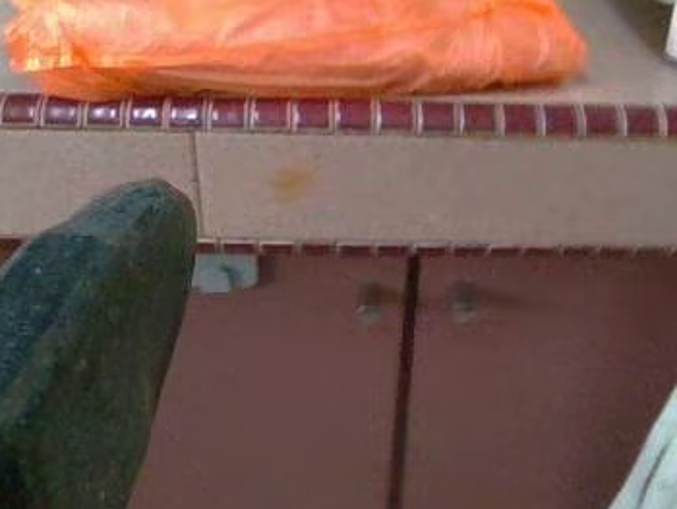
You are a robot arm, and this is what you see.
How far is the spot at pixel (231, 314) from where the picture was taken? 48.9cm
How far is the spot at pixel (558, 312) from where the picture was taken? 48.6cm
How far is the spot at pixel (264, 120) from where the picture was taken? 35.0cm
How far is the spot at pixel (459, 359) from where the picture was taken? 51.3cm
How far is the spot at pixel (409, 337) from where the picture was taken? 50.2cm
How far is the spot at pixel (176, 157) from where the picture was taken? 36.0cm
